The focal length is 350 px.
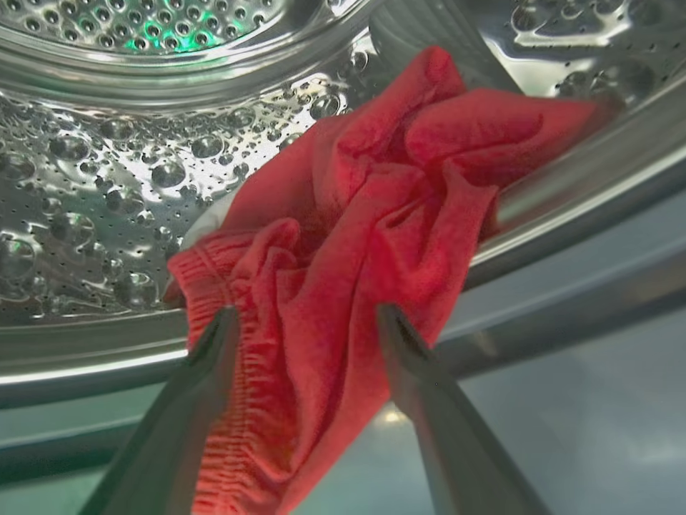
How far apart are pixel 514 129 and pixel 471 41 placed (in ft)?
0.36

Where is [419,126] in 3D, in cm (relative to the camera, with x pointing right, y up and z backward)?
(3.1, 5.3, -14.8)

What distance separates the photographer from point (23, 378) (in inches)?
3.82

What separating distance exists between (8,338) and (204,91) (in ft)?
0.81

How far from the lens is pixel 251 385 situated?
0.10 m

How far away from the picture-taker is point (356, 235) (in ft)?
0.39

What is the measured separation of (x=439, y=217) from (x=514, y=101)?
2.18 inches

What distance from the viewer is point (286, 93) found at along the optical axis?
29.1cm

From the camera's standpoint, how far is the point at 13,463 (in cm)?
8.4

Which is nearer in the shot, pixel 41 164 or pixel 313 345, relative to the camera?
pixel 313 345

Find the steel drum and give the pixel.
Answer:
(25, 200)

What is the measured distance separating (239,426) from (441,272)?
76mm

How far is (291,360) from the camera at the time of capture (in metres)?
0.10

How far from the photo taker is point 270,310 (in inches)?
4.30

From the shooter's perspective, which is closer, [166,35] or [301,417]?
[301,417]

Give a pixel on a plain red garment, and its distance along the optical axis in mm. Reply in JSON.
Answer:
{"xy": [389, 193], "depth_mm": 128}

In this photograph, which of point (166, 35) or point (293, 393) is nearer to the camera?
point (293, 393)

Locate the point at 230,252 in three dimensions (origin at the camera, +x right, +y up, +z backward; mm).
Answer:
(-43, 2, -129)

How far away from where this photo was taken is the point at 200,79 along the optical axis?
0.930 ft
